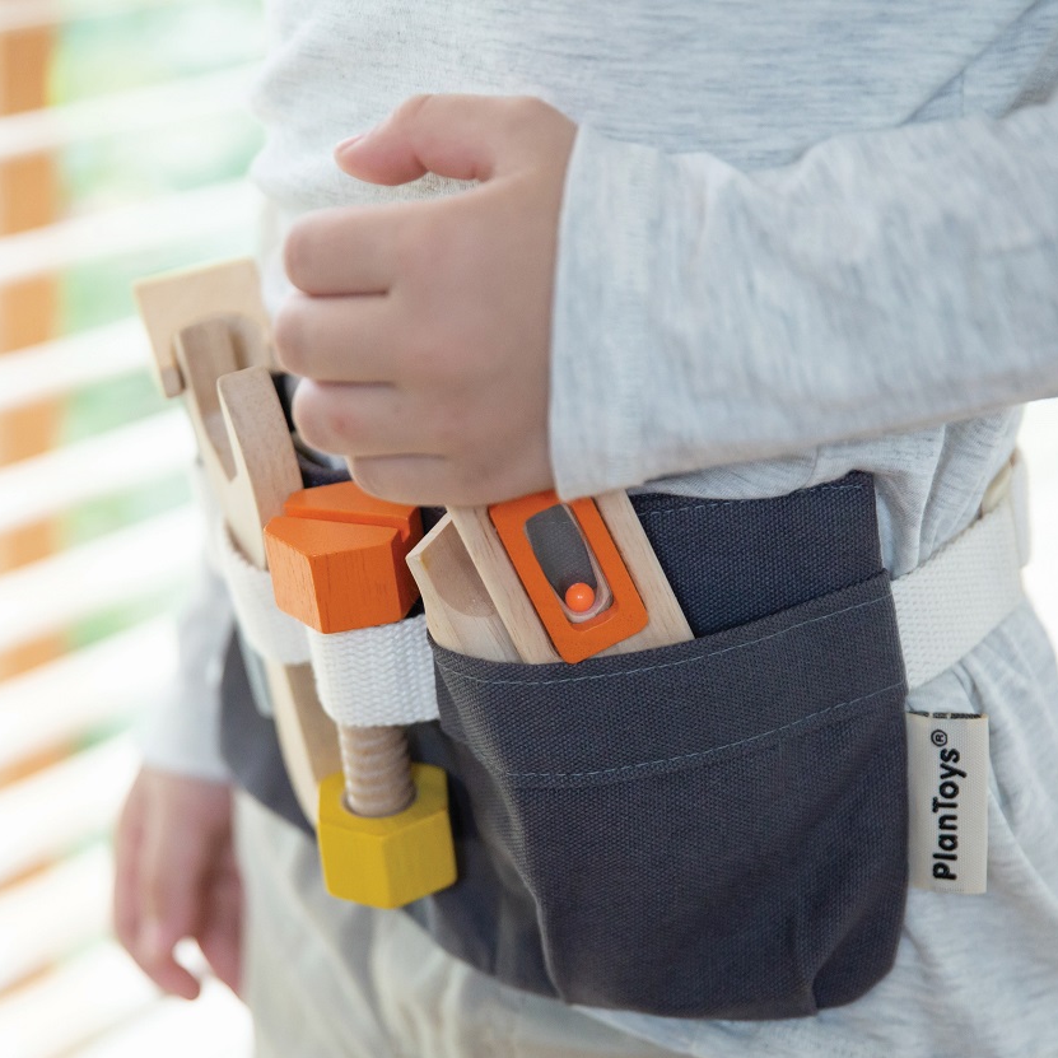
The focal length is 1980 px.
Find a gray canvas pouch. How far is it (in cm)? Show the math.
Position in the image: (695, 781)
Endpoints: (550, 991), (871, 486)
Size in the image = √((871 − 550)² + (991 − 486)²) = 598 px
True size ≈ 15.8 cm
Distance = focal length × true size ÷ size in the image = 1980 × 15.8 ÷ 598 = 52.3 cm
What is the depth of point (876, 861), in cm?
53.9
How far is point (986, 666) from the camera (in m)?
0.553
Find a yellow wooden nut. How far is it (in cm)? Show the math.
Position in the image: (387, 844)
Endpoints: (321, 857), (450, 833)
Size in the image = √((450 − 321)² + (857 − 833)²) = 131 px
True size ≈ 3.8 cm
Distance = focal length × true size ÷ size in the image = 1980 × 3.8 ÷ 131 = 57.4 cm
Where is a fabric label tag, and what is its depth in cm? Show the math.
Position in the image: (947, 800)
Endpoints: (946, 712), (950, 891)
Size in the image = √((950 − 946)² + (891 − 712)²) = 179 px
True size ≈ 4.9 cm
Distance = focal length × true size ÷ size in the image = 1980 × 4.9 ÷ 179 = 54.2 cm
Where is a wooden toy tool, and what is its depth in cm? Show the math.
Position in the image: (241, 456)
Endpoints: (199, 269), (313, 807)
Size in the image = √((313 − 199)² + (807 − 269)²) = 550 px
True size ≈ 16.4 cm
Distance = focal length × true size ÷ size in the image = 1980 × 16.4 ÷ 550 = 59.0 cm
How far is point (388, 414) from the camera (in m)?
0.485
